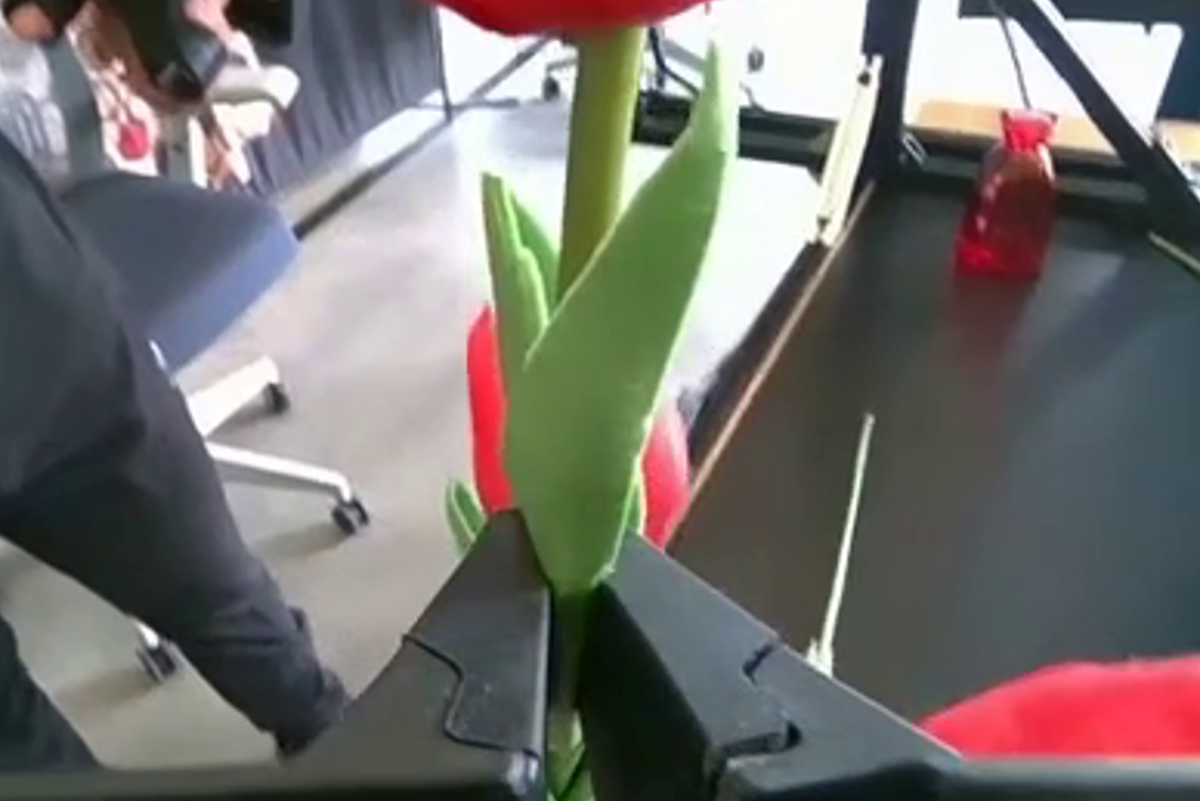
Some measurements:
What's the depth to the green stem near (x=607, y=47)? Reply in plain English.
=> Estimated at 86 millimeters.
What would you say the width of the small red vase near (x=1012, y=211) is? Reply in plain English.
=> My estimate is 53 millimeters.
If you stretched a string from the small red vase near (x=1012, y=211) straight to the green stem near (x=607, y=47), how long would it be? Reply in plain English.
=> I get 727 millimeters.
Measure the small red vase near (x=1012, y=211) for me, longest side. Reply in plain English.
=> Probably 117 millimeters.
